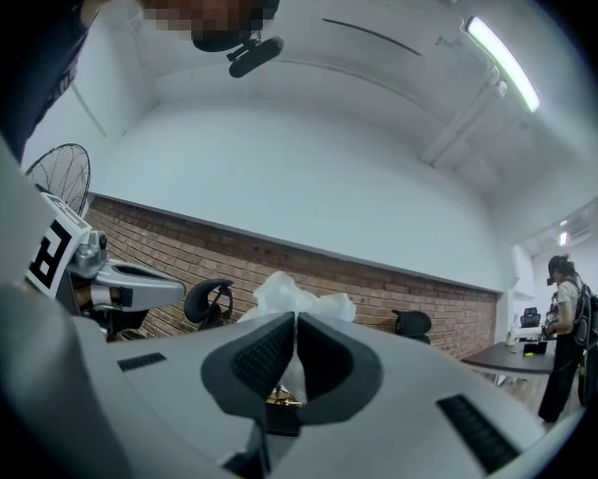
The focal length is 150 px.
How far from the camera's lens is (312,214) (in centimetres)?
86.6

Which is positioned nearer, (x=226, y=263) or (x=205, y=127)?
(x=226, y=263)

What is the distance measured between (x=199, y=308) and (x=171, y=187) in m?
0.894

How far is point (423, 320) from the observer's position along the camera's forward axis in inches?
27.50

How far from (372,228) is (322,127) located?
1074 millimetres

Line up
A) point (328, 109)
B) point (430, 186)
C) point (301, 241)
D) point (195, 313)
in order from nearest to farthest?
point (195, 313)
point (301, 241)
point (430, 186)
point (328, 109)

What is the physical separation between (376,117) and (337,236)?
167.9 cm

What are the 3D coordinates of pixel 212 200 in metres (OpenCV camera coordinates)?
(-0.526, -0.235, 0.808)

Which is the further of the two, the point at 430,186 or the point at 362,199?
the point at 430,186

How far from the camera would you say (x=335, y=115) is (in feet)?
4.380

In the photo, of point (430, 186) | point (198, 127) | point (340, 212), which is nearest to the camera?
point (340, 212)

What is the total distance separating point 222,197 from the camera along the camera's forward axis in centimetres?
82.3

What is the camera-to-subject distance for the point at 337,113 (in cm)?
136.0

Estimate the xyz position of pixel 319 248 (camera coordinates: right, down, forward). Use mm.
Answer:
(111, 52, 810)

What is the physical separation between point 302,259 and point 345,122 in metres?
1.524

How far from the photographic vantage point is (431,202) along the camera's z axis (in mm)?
1109

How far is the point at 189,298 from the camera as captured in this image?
368 mm

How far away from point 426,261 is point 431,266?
0.065 metres

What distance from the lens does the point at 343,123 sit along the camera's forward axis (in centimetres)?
129.6

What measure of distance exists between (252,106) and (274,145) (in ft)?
2.503

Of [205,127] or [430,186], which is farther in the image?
[430,186]

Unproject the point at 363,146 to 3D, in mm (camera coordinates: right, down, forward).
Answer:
(603, -874, 1195)

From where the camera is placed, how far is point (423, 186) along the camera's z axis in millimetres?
1170
